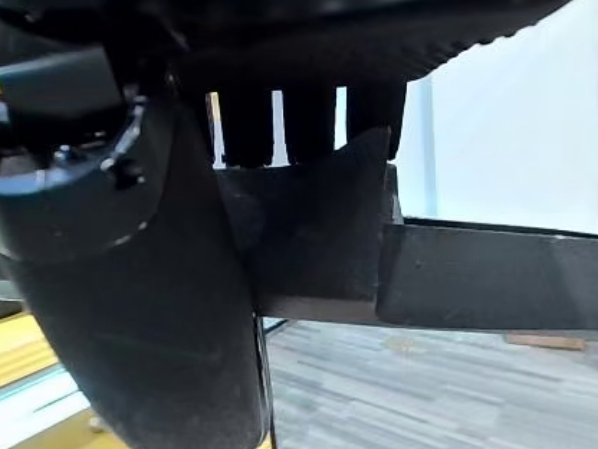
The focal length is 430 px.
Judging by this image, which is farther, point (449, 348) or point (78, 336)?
point (449, 348)

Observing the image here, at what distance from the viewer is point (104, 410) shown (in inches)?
3.41

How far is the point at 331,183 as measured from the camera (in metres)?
0.097

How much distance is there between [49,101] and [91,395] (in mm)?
58

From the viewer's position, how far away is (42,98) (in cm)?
5.8

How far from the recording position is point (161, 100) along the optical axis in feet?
0.208

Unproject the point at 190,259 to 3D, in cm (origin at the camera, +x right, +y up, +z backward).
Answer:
(-1.9, -0.6, -7.5)

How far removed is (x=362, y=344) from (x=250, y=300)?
1.892 meters

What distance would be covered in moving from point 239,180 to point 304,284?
0.027m

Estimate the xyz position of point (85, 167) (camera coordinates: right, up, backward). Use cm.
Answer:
(-3.1, 0.8, -6.1)

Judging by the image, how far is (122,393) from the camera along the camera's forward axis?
0.274 ft

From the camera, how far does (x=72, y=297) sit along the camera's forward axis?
7.0cm

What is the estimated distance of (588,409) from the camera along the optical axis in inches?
53.53

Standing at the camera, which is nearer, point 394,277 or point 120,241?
point 120,241

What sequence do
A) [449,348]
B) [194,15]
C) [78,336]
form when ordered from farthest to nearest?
1. [449,348]
2. [78,336]
3. [194,15]

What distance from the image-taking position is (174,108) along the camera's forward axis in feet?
0.216

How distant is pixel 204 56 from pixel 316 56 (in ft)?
0.056

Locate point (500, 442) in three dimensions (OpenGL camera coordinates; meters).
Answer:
(0.533, -0.576, -1.232)

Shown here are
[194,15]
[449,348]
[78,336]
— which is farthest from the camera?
[449,348]

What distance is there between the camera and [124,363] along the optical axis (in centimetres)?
8.0

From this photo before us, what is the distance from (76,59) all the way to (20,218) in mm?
25

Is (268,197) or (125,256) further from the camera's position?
(268,197)

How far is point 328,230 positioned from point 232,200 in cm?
2.2
